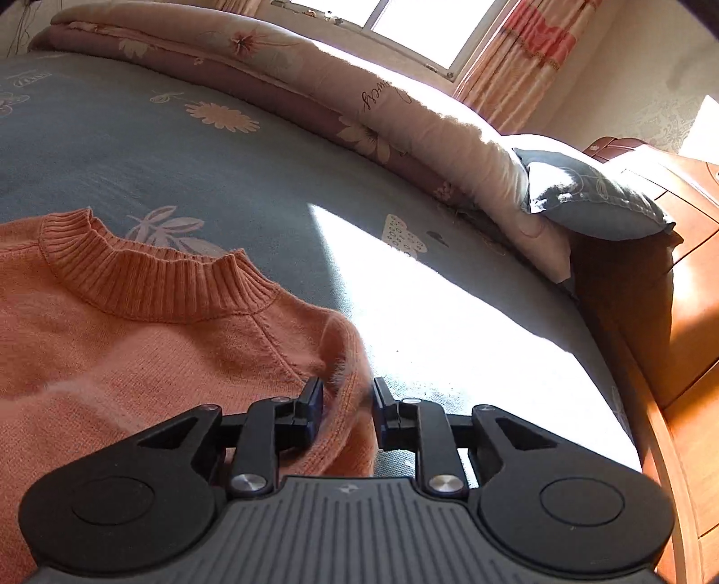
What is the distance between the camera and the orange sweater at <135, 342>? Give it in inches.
5.9

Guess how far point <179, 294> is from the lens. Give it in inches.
6.8

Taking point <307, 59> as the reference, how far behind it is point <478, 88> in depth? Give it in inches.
40.1

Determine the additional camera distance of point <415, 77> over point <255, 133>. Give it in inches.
49.1

